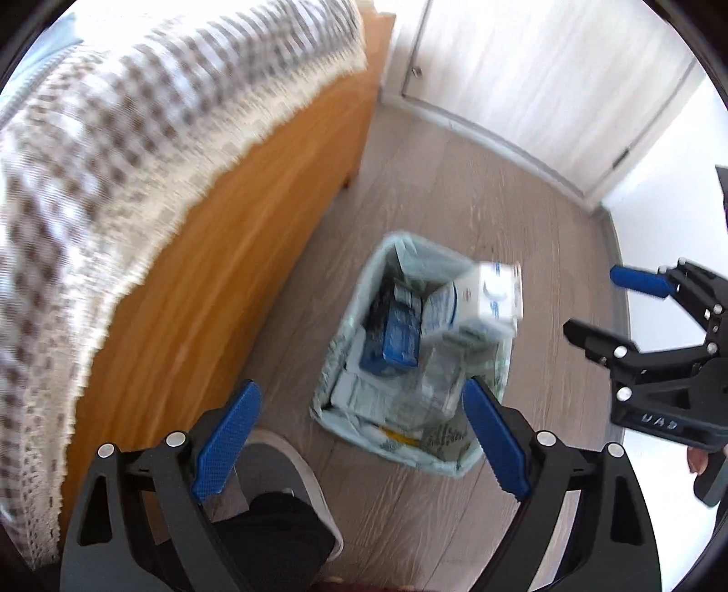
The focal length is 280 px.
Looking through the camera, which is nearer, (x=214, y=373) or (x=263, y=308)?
(x=214, y=373)

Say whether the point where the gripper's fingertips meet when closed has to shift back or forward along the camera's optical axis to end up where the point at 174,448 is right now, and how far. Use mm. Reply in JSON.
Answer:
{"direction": "back", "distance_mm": 71}

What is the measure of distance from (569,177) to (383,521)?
3.858ft

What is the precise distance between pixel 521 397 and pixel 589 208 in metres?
0.851

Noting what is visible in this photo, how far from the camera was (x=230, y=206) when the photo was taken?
18.4 centimetres

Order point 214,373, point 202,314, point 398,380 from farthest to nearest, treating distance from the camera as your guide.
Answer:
point 398,380
point 214,373
point 202,314

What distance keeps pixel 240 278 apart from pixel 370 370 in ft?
0.721

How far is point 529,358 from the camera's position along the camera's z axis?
1.745ft

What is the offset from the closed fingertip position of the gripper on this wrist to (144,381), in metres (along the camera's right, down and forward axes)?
(-0.152, 0.018, 0.018)

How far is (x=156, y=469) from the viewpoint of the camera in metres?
0.050

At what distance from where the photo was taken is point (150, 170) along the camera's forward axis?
0.300ft

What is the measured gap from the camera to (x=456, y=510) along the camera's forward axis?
1.310 ft

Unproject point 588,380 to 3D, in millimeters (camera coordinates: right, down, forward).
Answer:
(598, 196, 536)

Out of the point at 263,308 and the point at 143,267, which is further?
the point at 263,308

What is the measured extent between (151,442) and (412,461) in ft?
0.833

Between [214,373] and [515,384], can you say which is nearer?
[214,373]

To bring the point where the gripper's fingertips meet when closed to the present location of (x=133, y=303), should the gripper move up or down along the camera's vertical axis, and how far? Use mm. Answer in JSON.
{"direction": "up", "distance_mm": 36}

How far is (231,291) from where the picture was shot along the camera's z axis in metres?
0.255

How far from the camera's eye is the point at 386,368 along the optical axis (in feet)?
1.240

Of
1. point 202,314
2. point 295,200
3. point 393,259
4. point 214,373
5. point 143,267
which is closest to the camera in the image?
point 143,267

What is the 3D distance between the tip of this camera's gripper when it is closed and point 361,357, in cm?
27.4

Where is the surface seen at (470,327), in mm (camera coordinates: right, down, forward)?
(130, 25, 312)

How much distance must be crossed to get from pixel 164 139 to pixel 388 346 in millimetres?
328

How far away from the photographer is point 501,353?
0.322 meters

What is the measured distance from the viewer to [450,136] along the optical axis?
0.782 m

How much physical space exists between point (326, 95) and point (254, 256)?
0.625ft

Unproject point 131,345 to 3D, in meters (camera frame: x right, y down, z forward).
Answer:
(-0.137, 0.024, 0.126)
